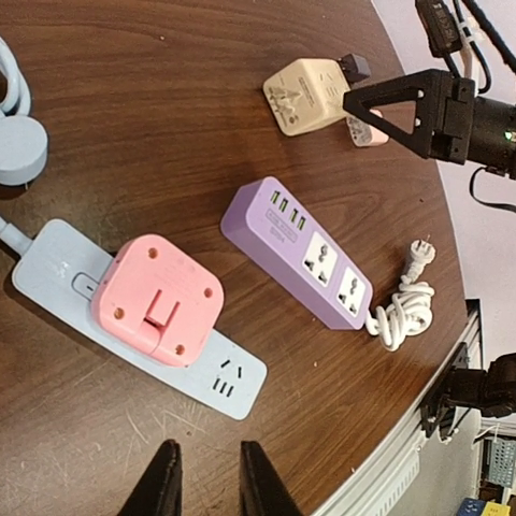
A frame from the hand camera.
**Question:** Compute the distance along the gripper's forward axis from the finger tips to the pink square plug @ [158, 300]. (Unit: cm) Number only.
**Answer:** 10.0

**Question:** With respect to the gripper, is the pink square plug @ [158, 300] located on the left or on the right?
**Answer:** left

